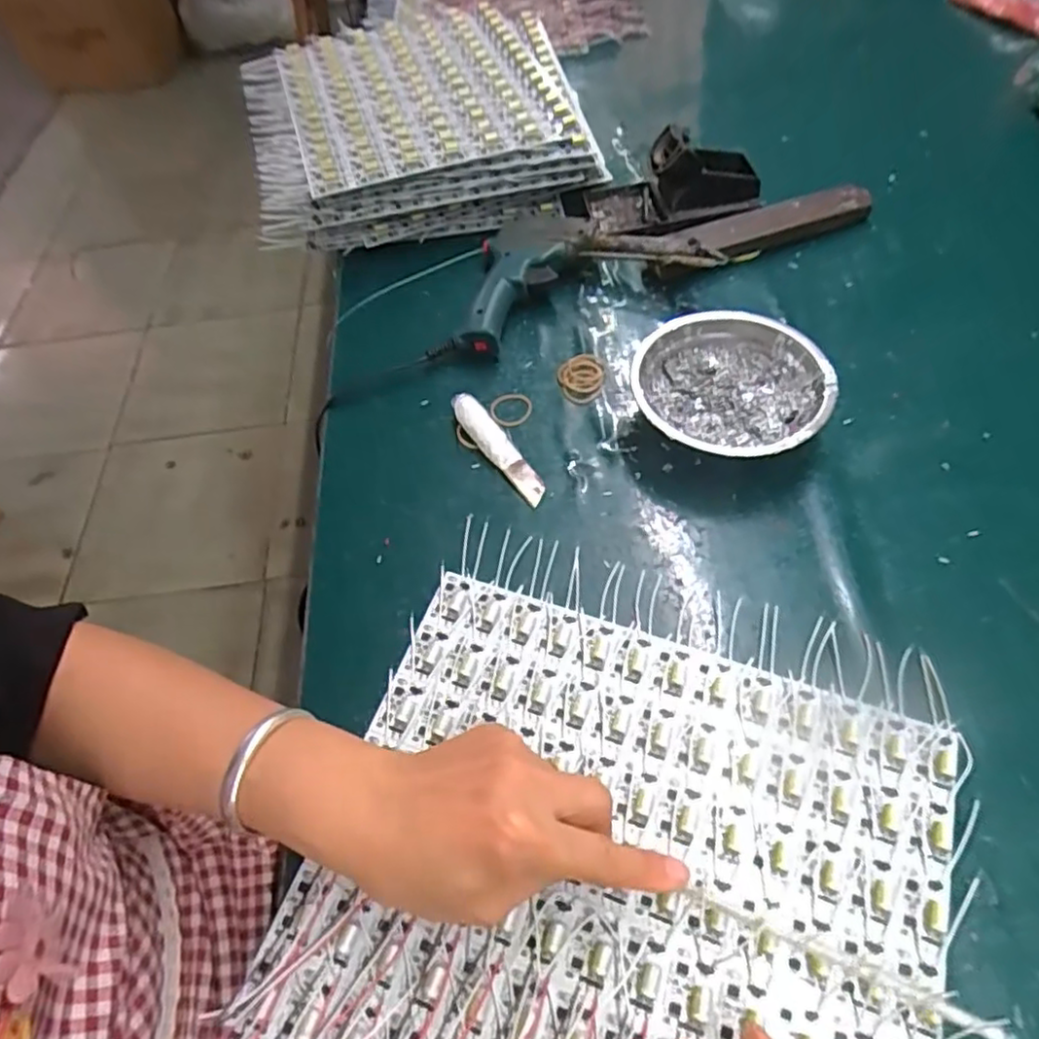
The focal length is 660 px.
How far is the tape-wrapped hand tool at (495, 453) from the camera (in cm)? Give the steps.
Edges: (454, 396), (541, 500)
Physical size parallel to the image plane ≈ 9.5 cm
Size in the image = √((541 - 454)² + (500 - 396)²) = 136 px
Distance from the camera = focal length · physical size / size in the image = 660 · 9.5 / 136 = 46.1 cm
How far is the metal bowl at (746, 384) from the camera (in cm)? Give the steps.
Edges: (629, 384), (838, 384)
Physical size parallel to the image plane ≈ 14.2 cm
Size in the image = 838 - 629 = 209 px
Distance from the camera = focal length · physical size / size in the image = 660 · 14.2 / 209 = 44.8 cm
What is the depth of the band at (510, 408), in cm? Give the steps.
Edges: (489, 410), (532, 410)
Physical size parallel to the image plane ≈ 3.2 cm
Size in the image = 532 - 489 = 43 px
Distance from the camera = focal length · physical size / size in the image = 660 · 3.2 / 43 = 49.1 cm
